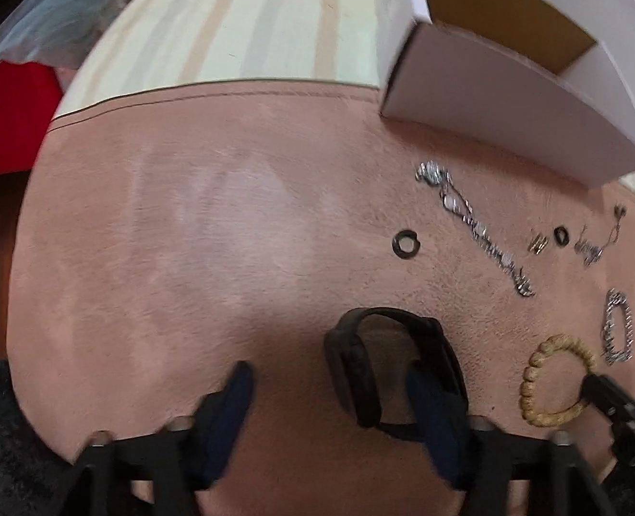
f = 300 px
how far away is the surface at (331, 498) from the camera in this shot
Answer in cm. 11.5
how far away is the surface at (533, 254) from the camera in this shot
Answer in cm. 13.8
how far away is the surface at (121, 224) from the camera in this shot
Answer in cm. 12.9
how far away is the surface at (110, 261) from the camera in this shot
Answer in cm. 12.7
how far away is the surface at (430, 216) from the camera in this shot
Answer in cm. 13.7
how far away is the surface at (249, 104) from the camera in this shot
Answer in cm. 14.1
